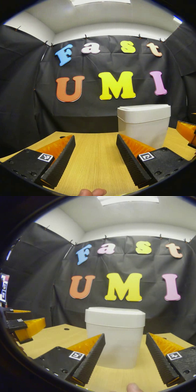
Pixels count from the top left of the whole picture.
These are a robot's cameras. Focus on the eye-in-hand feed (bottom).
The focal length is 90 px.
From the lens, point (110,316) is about 24.4 centimetres away.
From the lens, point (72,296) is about 97.4 centimetres away.
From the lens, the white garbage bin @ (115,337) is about 23.2 centimetres away.
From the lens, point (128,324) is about 22.5 centimetres away.
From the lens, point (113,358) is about 22.3 centimetres away.
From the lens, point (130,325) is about 22.4 centimetres away.
